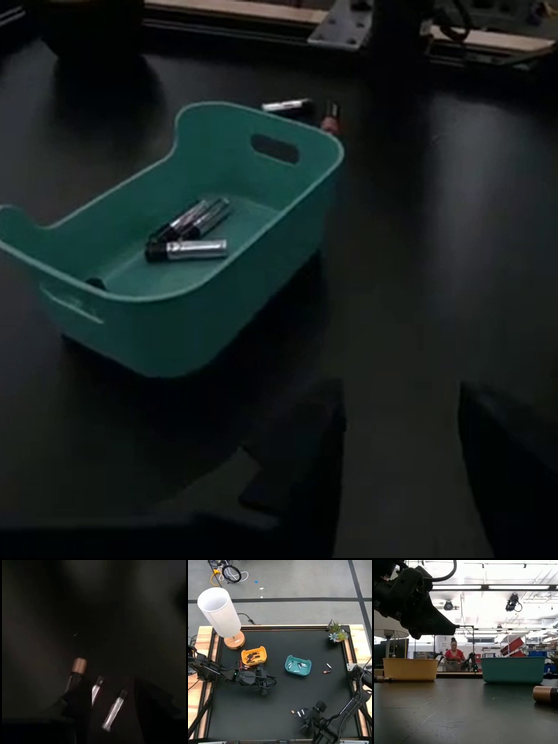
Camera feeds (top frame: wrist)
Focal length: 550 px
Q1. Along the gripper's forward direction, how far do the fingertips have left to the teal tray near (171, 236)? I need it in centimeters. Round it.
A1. Approximately 19 centimeters.

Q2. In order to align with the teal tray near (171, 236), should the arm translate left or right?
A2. Left.

